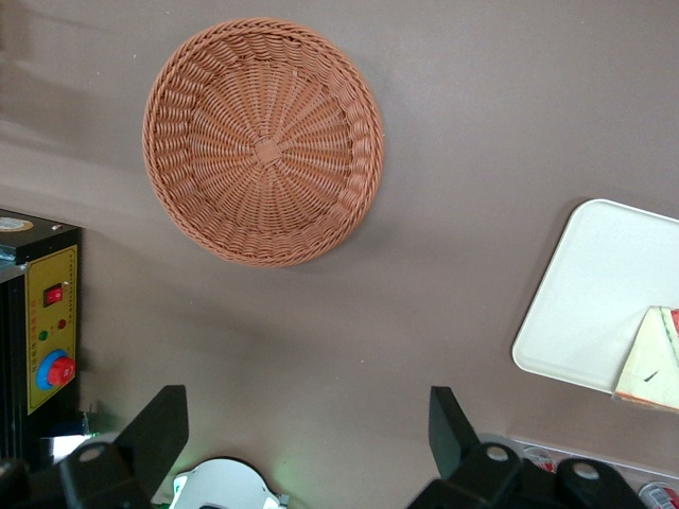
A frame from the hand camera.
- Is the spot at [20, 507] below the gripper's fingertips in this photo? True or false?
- true
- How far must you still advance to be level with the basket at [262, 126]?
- 39.7 centimetres
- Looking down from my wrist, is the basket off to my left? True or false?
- true
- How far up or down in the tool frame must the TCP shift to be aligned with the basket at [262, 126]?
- up 16.0 centimetres
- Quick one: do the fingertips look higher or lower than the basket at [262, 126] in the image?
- lower
